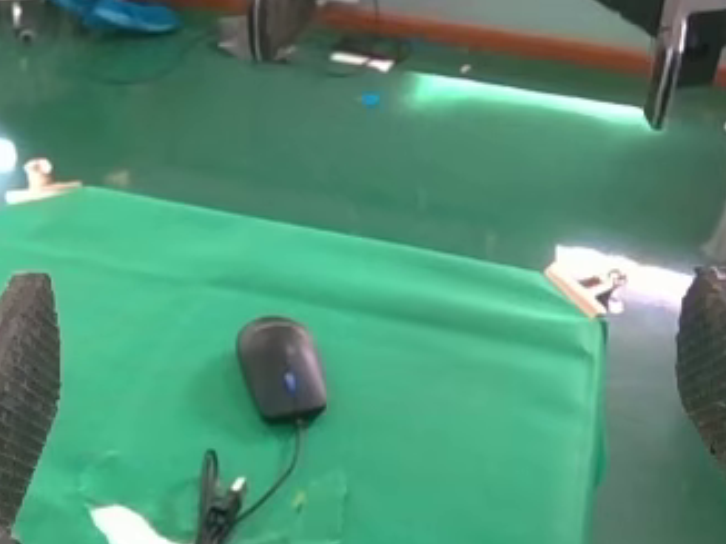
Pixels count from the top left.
1. what depth is the black mouse at
I need it in cm.
73.1 cm
2. farther from camera: point (409, 540) than point (422, 365)? True or false?
false
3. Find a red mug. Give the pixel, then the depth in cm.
no red mug in view
4. i need the depth for point (451, 522)
I need it in cm.
65.3 cm
